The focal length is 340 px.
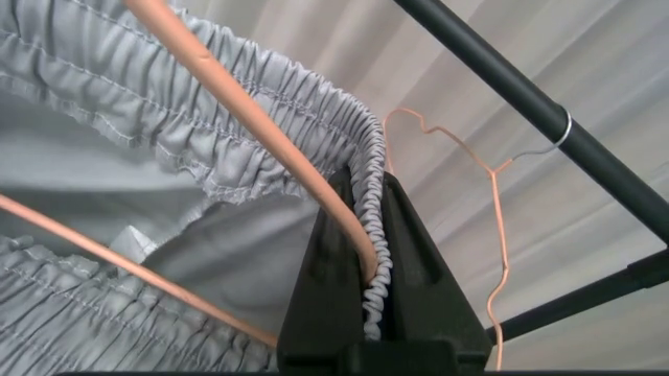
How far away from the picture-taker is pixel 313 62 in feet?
3.529
